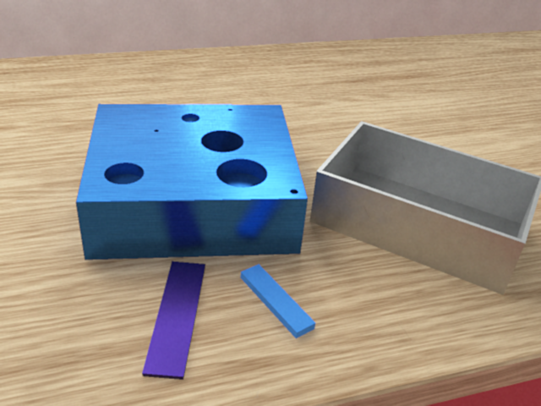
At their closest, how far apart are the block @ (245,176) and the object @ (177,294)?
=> 0.3 in
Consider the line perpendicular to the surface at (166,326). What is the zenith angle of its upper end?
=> 0 deg
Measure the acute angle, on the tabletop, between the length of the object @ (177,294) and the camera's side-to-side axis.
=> 87 deg
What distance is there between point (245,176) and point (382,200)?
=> 4.4 in
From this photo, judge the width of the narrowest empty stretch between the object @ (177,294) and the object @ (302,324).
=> 1.1 in
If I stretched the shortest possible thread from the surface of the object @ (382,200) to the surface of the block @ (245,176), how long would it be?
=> 0.6 in
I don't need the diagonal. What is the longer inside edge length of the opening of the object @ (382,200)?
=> 6.2 in
